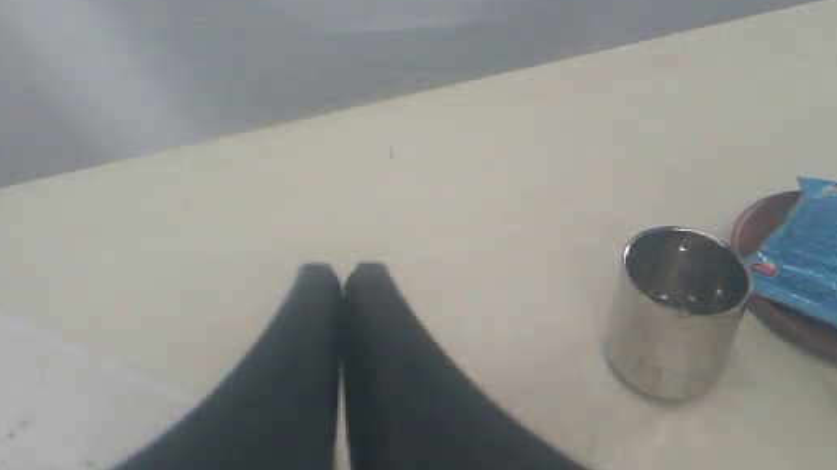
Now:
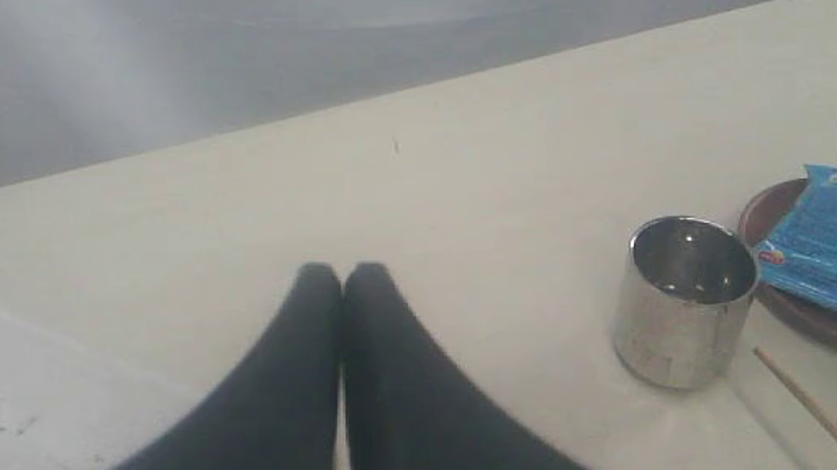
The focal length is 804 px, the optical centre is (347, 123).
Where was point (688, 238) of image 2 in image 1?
[682, 248]
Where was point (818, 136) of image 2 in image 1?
[811, 149]
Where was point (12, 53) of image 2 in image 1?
[8, 54]
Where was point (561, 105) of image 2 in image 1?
[556, 114]
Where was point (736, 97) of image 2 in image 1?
[730, 108]
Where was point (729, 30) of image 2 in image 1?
[724, 41]
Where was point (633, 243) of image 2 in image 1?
[626, 253]
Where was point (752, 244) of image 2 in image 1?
[745, 256]
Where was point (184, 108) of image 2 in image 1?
[179, 112]
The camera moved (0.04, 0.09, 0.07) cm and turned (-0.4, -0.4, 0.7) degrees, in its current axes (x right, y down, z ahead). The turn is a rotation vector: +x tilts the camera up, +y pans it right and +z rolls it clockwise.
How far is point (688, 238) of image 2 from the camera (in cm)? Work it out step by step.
Match in image 1: (682, 248)
Lens distortion: small
Corrected for the turn = (682, 248) rotated by (0.4, 0.4, -0.7) degrees = (690, 238)
Disparity in x = 690 - 688 = 2 px, too small to triangulate
Depth by eye ~ 46.9 cm
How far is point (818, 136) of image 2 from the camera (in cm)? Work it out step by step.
Match in image 1: (811, 149)
Lens distortion: small
Corrected for the turn = (811, 149) rotated by (0.4, 0.4, -0.7) degrees = (819, 138)
Disparity in y = 138 - 136 = 2 px, too small to triangulate
Depth by eye ~ 63.9 cm
